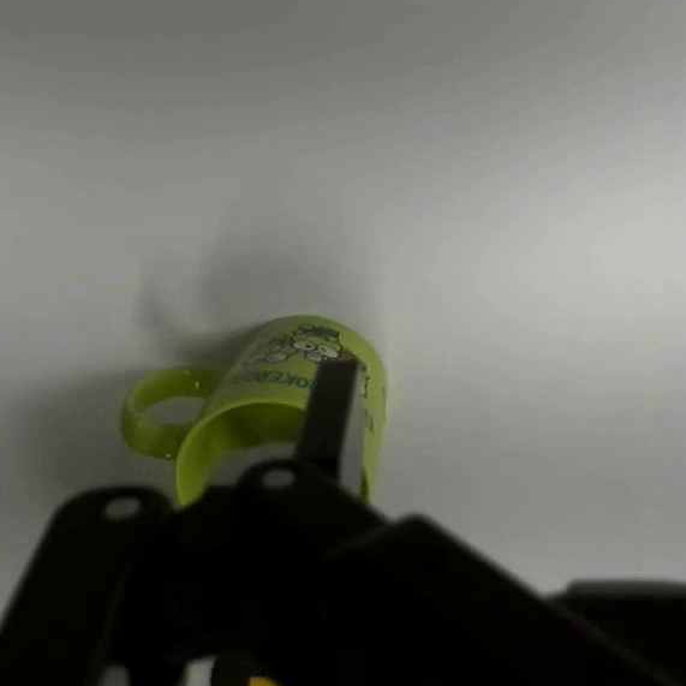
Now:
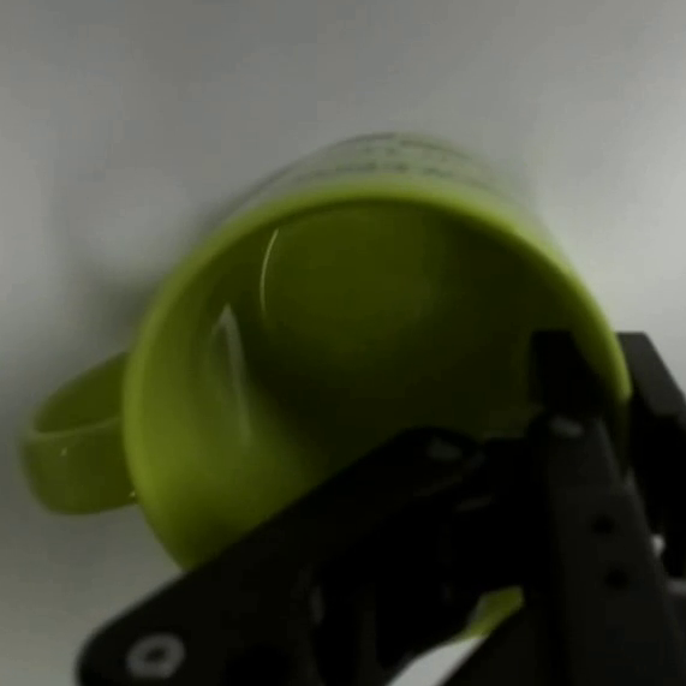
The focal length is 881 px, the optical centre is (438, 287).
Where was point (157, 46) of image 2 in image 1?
[220, 278]
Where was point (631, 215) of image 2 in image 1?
[441, 394]
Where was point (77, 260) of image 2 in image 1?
[163, 366]
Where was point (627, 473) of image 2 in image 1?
on the gripper
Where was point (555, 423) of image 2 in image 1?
on the gripper
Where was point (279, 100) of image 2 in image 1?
[275, 312]
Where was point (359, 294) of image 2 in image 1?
[298, 414]
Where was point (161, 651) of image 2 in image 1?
on the gripper
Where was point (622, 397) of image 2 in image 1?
on the gripper
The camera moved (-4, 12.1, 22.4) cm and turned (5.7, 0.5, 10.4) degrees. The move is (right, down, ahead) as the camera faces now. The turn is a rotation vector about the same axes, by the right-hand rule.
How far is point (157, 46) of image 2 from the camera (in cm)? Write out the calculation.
Same point in image 1: (220, 278)
Lens distortion: small
Corrected for the turn = (220, 278) rotated by (-5.7, -0.5, -10.4) degrees = (220, 406)
Shift in y = 406 - 46 = 360 px
Pixels from centre = 406 - 287 = 119 px
Depth = (focal length * move down - pixels from centre * move ahead) / shift = (881 * 12.1 - 119 * 22.4) / 360 = (10660.1 - 2665.6) / 360 = 7994.5 / 360 = 22.2 cm
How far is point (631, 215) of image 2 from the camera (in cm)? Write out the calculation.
Same point in image 1: (441, 394)
Lens distortion: small
Corrected for the turn = (441, 394) rotated by (-5.7, -0.5, -10.4) degrees = (461, 482)
Shift in y = 482 - 215 = 267 px
Pixels from centre = 482 - 287 = 195 px
Depth = (focal length * move down - pixels from centre * move ahead) / shift = (881 * 12.1 - 195 * 22.4) / 267 = (10660.1 - 4368) / 267 = 6292.1 / 267 = 23.6 cm
